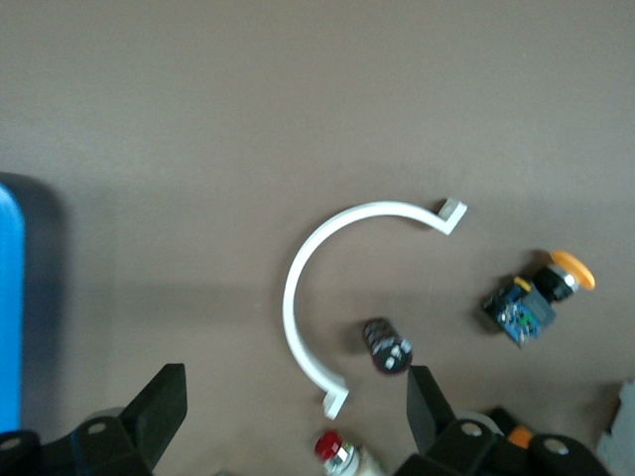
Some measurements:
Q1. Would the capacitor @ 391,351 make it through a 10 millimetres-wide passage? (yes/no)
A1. no

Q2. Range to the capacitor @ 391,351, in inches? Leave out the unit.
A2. 10.9

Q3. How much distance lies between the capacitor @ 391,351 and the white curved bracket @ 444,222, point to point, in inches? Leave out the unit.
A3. 4.1

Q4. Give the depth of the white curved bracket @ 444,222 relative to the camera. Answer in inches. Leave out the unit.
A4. 11.3

